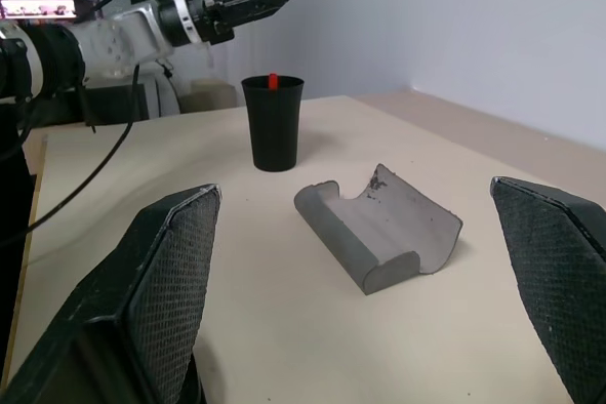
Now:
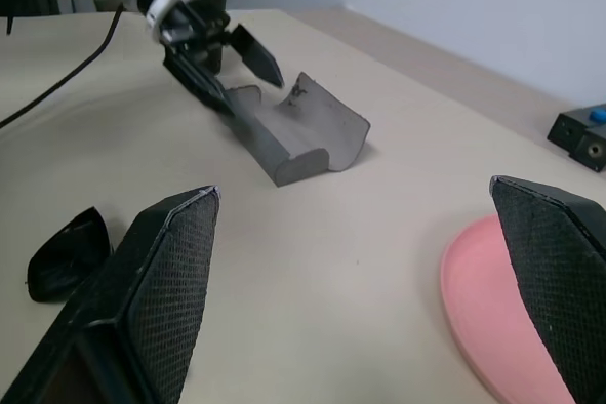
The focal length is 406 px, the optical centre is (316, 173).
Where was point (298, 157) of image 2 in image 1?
[388, 262]
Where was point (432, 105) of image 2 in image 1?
hidden
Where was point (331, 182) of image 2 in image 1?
[424, 286]
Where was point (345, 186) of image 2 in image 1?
[440, 291]
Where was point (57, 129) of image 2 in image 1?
hidden
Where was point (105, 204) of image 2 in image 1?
hidden
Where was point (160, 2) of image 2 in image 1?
moved
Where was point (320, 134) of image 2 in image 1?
[405, 230]
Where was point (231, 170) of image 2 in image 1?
[316, 277]
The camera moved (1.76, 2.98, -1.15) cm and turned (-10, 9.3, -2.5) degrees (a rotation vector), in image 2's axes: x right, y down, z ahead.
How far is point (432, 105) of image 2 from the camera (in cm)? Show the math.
Match in image 1: hidden, so can't triangulate
Depth by eye ≈ 56.3 cm
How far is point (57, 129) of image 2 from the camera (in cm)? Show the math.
Match in image 1: hidden, so can't triangulate
Depth by eye ≈ 39.0 cm
